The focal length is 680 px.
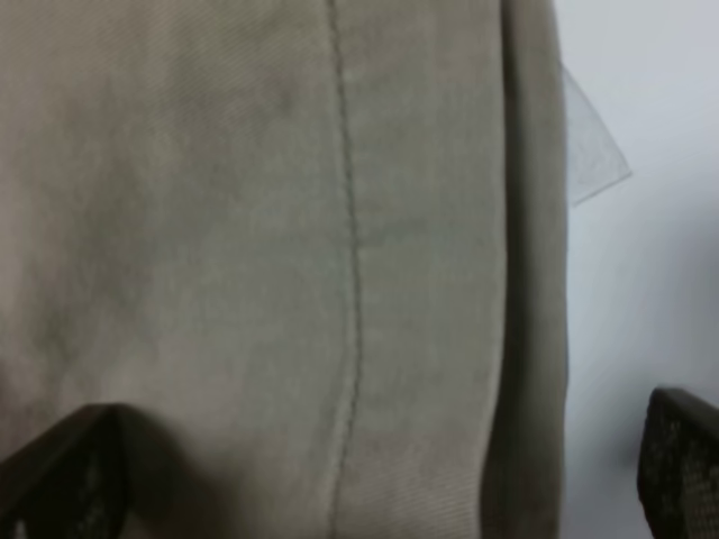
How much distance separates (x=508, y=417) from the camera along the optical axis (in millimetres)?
109

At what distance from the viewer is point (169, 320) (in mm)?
105

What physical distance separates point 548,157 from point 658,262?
0.025 metres

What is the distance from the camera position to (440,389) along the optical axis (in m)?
0.103

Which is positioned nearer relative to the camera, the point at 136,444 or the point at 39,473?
the point at 39,473

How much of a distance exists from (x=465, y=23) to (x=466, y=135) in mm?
15

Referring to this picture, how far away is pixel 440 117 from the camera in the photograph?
0.311 ft

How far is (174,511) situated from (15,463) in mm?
30

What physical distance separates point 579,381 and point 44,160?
0.090 meters

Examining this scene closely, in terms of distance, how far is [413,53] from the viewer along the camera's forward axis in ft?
0.308

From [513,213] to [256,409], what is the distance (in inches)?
1.93

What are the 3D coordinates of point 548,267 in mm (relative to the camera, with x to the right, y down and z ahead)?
(28, 0, 103)

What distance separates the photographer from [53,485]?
0.292 ft

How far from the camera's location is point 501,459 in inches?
4.36

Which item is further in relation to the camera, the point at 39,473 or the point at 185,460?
the point at 185,460

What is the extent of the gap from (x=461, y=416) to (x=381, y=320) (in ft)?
0.063

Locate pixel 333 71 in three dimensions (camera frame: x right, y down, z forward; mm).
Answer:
(-4, -27, 94)

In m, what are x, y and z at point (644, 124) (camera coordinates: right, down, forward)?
(0.041, -0.021, 0.101)

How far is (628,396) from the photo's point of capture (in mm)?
114

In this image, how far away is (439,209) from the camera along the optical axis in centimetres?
9.7
